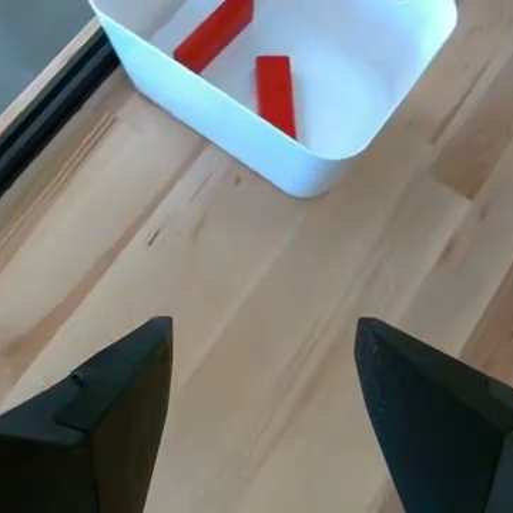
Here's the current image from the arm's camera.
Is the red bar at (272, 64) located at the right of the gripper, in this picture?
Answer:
yep
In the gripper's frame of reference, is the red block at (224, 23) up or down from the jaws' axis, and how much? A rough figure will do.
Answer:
Go 10 cm up.
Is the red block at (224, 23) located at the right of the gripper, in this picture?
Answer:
nope
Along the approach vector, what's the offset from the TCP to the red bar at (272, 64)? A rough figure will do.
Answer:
27 cm or so.
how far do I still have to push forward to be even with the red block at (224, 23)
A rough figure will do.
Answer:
28 cm.
